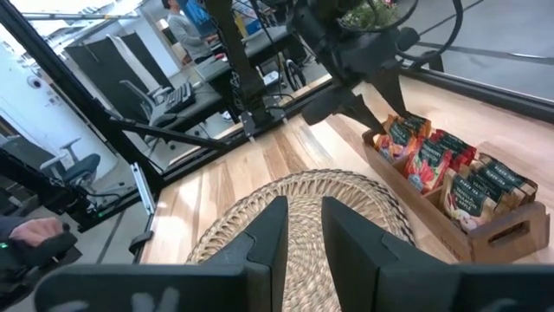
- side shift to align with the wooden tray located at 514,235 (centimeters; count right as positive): 20.6
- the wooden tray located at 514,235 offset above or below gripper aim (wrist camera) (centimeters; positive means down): 9.9
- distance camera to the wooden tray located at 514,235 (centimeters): 25.4
